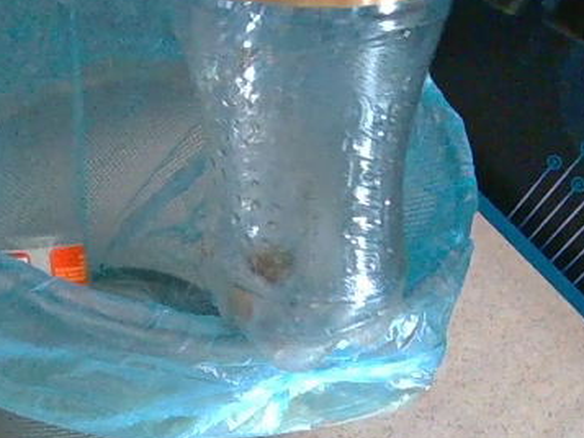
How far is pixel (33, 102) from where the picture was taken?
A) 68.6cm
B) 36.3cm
B
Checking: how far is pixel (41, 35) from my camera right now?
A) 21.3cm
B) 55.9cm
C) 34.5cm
C
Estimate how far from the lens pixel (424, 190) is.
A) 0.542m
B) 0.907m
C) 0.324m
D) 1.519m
C
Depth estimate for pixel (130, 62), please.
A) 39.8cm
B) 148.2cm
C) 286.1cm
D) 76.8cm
A
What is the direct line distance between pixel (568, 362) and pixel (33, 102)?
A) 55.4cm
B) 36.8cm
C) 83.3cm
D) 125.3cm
A
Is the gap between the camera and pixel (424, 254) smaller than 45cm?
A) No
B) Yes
B
